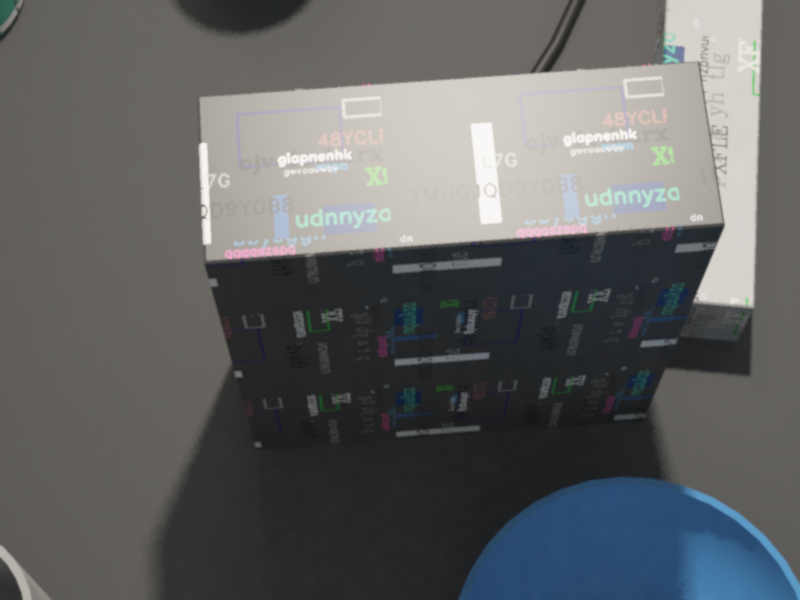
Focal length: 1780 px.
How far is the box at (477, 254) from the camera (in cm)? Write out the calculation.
Real size ≈ 16.8 cm
Opposite edges: (207, 274), (719, 238)
Apparent size = √((719 − 207)² + (274 − 238)²) = 513 px
Depth = focal length × real size ÷ apparent size = 1780 × 16.8 ÷ 513 = 58.3 cm
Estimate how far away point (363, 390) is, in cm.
70.2
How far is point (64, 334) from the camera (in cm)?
78.7
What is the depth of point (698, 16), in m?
0.795
